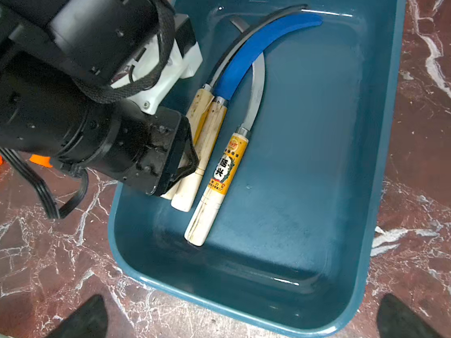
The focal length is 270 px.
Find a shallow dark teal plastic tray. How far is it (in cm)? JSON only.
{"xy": [277, 270], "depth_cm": 30.2}
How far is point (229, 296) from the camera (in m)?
0.260
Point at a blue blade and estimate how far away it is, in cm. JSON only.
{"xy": [288, 23], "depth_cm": 35.0}
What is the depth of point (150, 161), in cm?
22.3
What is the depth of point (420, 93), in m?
0.313
